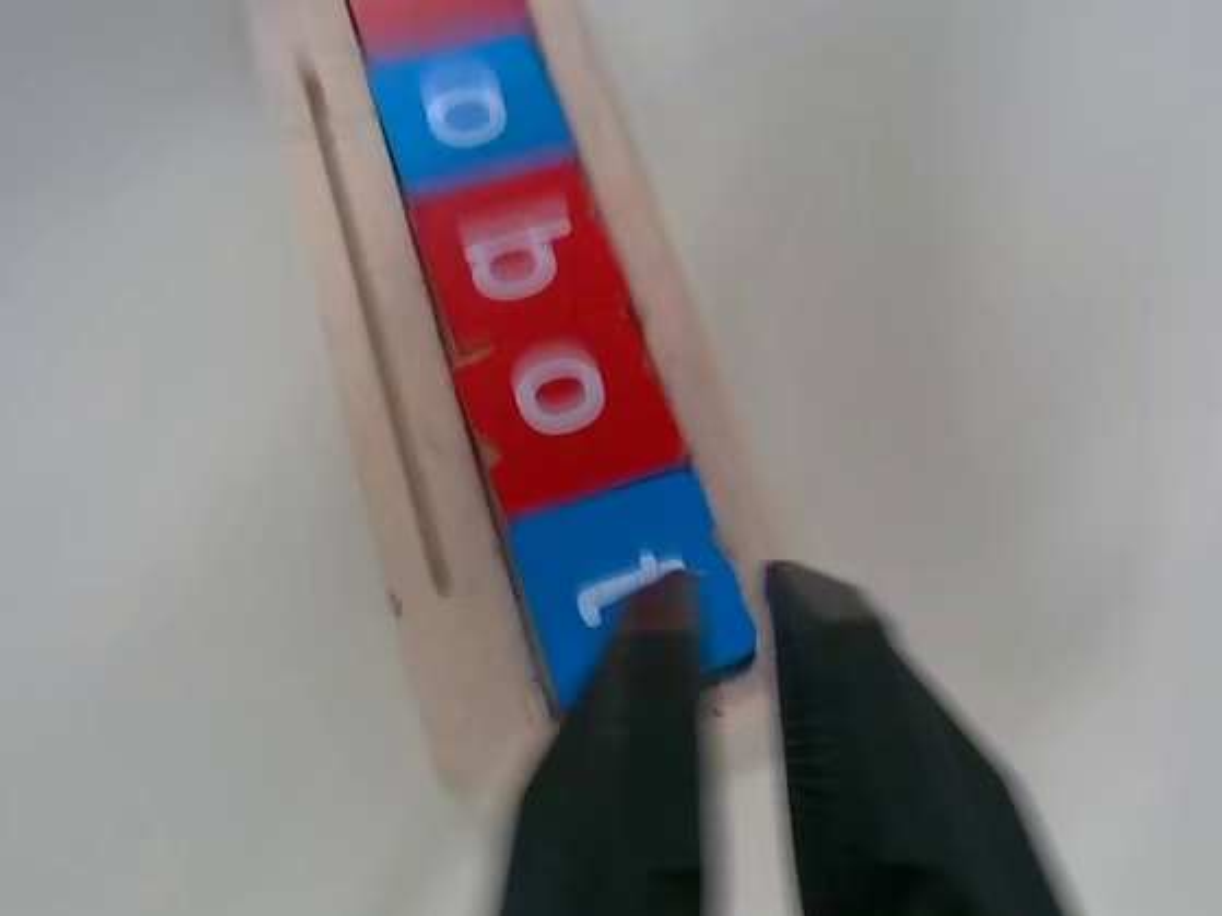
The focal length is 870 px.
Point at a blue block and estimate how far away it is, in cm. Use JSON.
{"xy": [468, 114], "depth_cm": 15.1}
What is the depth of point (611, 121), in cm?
15.9
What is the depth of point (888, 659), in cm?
7.5
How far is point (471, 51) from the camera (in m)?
0.158
